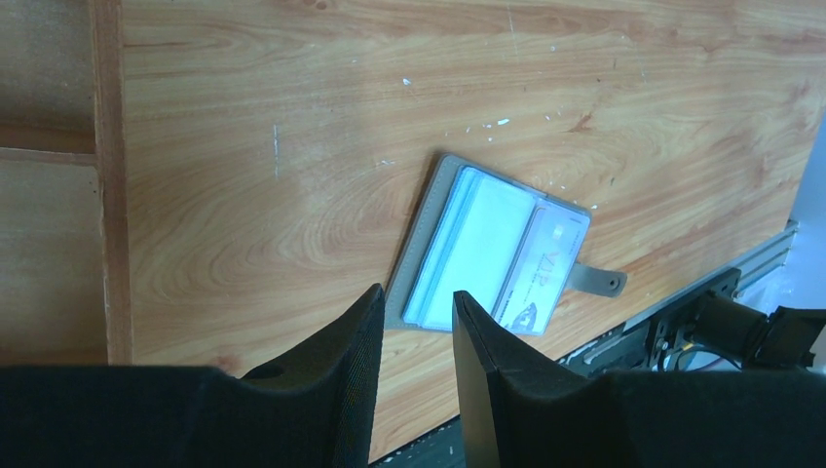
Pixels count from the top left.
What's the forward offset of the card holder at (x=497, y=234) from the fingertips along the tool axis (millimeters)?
86 millimeters.
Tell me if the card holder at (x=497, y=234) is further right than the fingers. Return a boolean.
True
